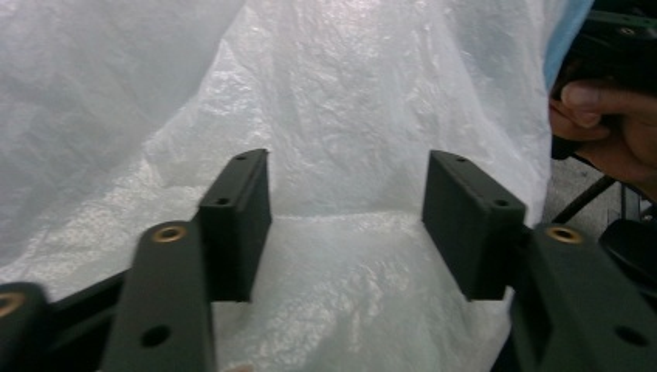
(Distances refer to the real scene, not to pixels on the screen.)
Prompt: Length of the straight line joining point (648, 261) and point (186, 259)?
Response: about 0.50 meters

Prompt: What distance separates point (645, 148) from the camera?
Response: about 0.21 meters

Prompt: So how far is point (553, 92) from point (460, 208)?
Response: about 0.16 meters

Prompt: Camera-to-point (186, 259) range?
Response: about 0.07 meters

